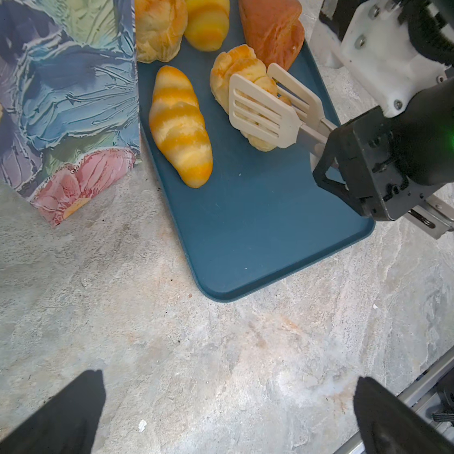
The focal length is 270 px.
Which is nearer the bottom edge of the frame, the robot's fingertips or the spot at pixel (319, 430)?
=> The spot at pixel (319, 430) is closer to the bottom edge than the robot's fingertips.
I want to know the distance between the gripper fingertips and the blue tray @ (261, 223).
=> Approximately 246 millimeters.
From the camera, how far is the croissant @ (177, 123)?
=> Maybe 283 millimeters.
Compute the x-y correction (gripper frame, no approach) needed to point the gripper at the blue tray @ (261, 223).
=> You'd move 40 millimeters to the right and 57 millimeters down.
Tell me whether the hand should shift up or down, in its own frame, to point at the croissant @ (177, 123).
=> For pointing at the croissant @ (177, 123), the required vertical shift in the gripper frame is up.
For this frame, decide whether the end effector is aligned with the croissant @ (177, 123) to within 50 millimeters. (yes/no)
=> No.
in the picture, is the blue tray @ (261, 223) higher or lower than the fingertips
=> The blue tray @ (261, 223) is higher in the picture.
